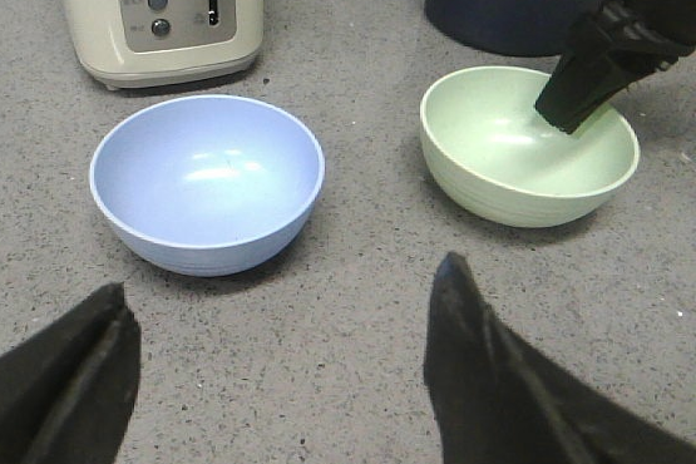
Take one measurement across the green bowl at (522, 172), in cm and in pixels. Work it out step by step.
Actual size: about 12.7 cm
Edge pixels: (422, 99), (612, 194)
Size in the image = sqrt((612 - 422)^2 + (194 - 99)^2) = 212 px
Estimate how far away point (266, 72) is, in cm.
52.7
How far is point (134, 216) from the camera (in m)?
0.37
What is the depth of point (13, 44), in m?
0.55
